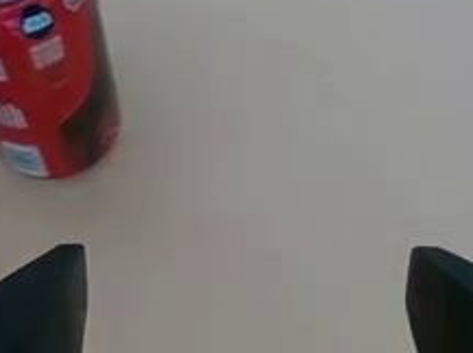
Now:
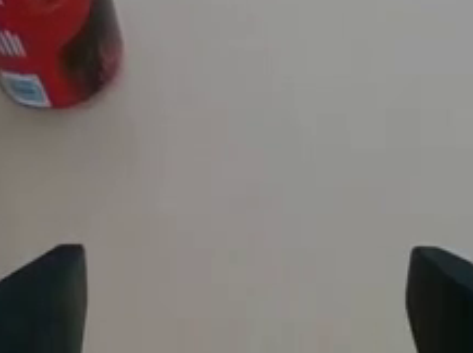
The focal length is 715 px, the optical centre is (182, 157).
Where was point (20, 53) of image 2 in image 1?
[22, 126]
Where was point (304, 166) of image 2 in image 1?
[295, 245]
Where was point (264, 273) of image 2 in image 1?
[254, 351]
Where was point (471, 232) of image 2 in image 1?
hidden
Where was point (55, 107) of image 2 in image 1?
[53, 177]
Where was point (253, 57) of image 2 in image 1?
[248, 135]
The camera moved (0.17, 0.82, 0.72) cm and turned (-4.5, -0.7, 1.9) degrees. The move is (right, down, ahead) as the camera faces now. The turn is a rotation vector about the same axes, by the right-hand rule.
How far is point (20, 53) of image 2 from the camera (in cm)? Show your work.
In image 1: (22, 126)
Lens distortion: small
Corrected for the turn = (22, 126) rotated by (4.5, 0.7, -1.9) degrees = (28, 75)
Disparity in y = 75 - 53 = 22 px
Pixels from centre = 75 - 157 = -82 px
Depth = (focal length × move down - pixels from centre × move ahead) / disparity = (715 × 0.82 - (-82) × 0.72) / 22 = (586.3 - (-59.04)) / 22 = 645.34 / 22 = 29.3 cm
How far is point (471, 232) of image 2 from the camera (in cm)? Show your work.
In image 1: hidden, so can't triangulate
Estimated depth ≈ 29.1 cm
